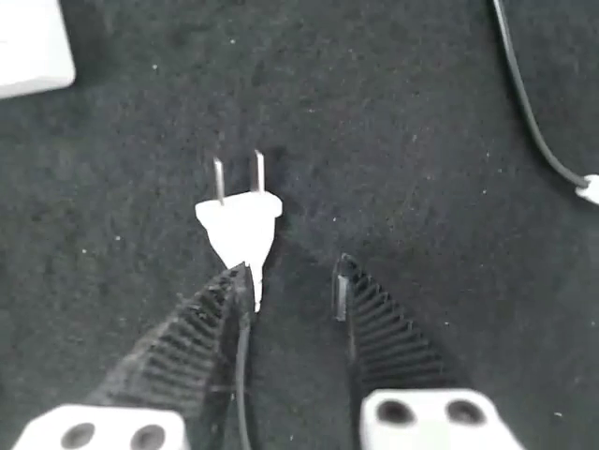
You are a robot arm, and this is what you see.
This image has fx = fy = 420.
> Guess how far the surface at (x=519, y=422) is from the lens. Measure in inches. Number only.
6.1
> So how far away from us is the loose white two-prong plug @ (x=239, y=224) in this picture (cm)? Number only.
13.2
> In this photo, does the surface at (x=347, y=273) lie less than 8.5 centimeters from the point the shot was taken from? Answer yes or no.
no
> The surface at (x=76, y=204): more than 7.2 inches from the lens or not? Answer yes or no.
no
